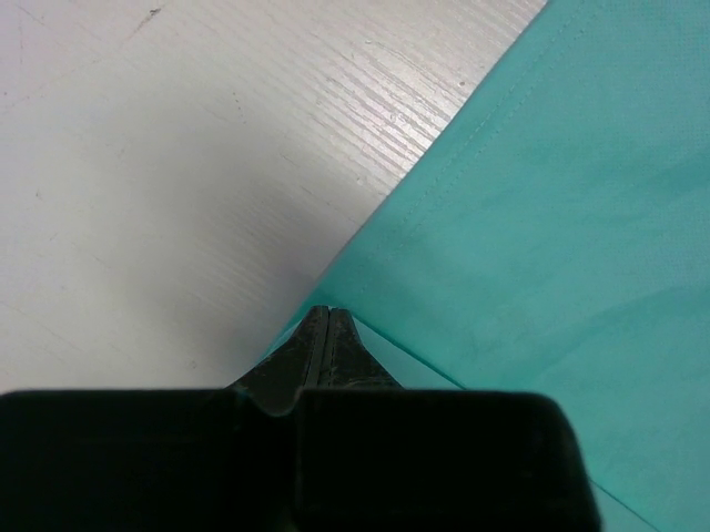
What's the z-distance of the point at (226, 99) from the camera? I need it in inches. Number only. 6.9
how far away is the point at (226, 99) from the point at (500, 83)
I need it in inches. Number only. 4.3
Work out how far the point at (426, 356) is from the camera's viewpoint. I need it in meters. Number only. 0.194
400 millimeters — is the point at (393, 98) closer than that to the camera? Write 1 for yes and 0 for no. 1
